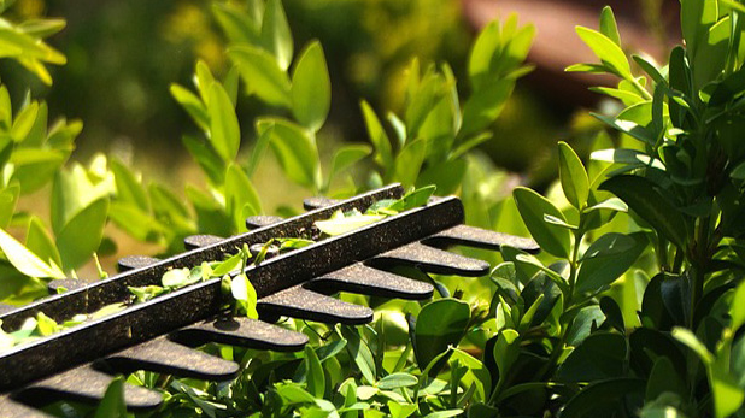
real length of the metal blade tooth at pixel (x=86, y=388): 0.029 metres
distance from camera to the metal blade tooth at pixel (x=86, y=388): 0.364 metres
